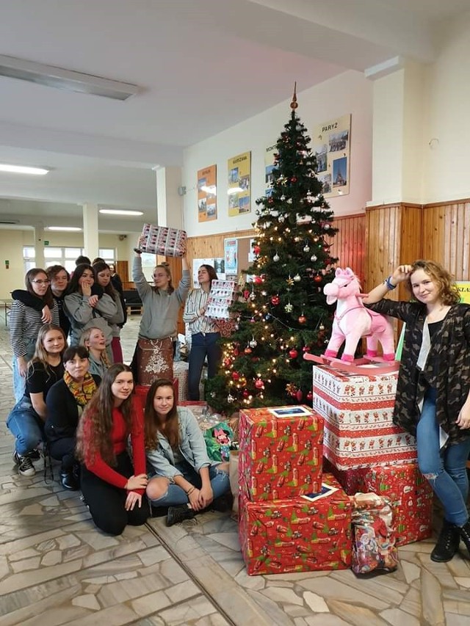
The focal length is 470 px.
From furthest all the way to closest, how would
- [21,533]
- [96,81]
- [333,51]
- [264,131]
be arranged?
1. [264,131]
2. [96,81]
3. [333,51]
4. [21,533]

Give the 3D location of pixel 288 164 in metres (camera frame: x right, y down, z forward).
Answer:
(0.41, -1.12, 3.53)

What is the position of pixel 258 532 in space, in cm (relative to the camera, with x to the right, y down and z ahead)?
(11, 101, 217)

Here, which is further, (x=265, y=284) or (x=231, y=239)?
(x=231, y=239)

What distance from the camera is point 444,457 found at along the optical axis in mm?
2271

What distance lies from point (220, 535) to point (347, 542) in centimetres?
69

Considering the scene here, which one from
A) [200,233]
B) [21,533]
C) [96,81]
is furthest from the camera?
[200,233]

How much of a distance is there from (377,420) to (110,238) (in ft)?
61.6

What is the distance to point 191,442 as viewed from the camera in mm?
2869

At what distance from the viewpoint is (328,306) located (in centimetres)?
353

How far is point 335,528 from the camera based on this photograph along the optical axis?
2.21 m

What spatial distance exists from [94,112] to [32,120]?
35.5 inches

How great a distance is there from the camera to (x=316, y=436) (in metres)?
2.27

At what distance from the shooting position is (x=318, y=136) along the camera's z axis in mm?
4539

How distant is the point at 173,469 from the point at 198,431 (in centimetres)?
27

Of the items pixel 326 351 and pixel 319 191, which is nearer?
pixel 326 351

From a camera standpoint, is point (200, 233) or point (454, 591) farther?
point (200, 233)

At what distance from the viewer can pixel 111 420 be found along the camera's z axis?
8.77ft

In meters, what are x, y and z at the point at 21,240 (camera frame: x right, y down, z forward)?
(-8.56, -2.92, 18.81)

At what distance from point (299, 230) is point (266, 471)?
1922 mm

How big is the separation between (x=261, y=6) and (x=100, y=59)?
1856mm

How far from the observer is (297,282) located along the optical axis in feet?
11.5

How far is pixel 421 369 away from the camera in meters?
2.26
